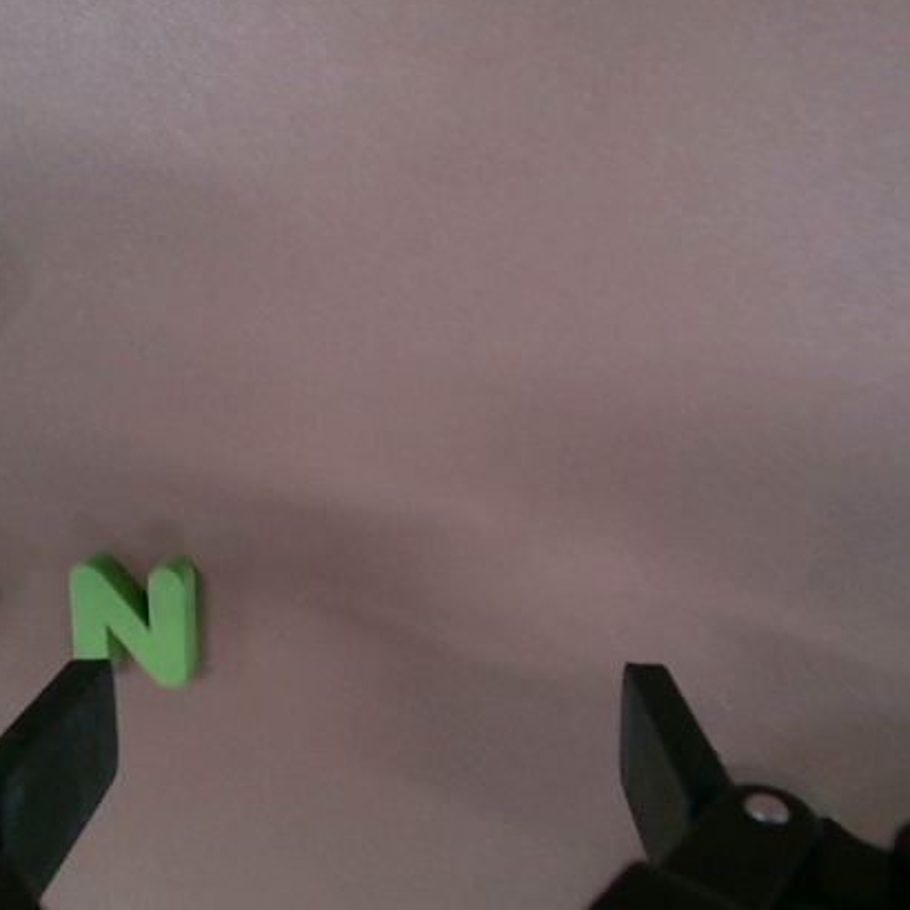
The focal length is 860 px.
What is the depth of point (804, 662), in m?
0.21
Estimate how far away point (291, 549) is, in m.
0.21
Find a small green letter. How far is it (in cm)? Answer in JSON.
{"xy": [112, 615], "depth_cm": 21.4}
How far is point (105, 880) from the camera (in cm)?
23.8
